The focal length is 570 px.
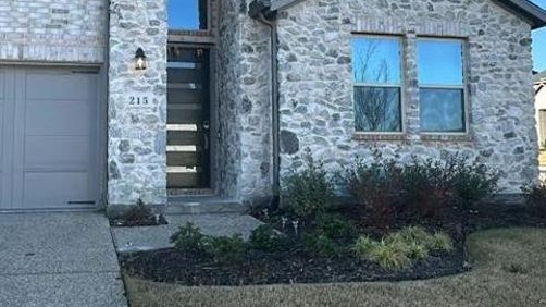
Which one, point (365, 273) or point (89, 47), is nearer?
point (365, 273)

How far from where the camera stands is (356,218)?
30.2 feet

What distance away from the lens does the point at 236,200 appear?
9868mm

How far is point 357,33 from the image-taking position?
33.7ft

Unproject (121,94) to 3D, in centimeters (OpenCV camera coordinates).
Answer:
(-247, -96, 901)

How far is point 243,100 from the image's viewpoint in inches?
391

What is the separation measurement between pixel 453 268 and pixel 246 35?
5291mm

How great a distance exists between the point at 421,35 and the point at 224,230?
530cm

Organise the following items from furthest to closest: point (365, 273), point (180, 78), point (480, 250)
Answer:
point (180, 78) > point (480, 250) > point (365, 273)

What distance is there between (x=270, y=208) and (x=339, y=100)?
222cm

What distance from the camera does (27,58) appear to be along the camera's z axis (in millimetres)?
8756

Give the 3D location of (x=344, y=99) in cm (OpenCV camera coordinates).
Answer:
(122, -96, 1006)

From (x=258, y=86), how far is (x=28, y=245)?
4.83 metres

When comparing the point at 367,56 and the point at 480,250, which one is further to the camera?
the point at 367,56

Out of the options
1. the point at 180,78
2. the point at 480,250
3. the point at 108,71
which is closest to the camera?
the point at 480,250

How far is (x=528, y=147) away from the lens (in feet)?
36.3

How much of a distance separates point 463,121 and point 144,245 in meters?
6.62

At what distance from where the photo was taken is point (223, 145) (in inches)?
420

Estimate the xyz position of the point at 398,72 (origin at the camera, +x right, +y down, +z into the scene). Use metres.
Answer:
(2.26, -1.50, 10.60)

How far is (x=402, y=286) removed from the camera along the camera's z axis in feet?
18.9

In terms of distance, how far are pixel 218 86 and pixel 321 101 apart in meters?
2.22

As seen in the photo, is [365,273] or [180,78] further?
[180,78]

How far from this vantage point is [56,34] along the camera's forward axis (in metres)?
8.94
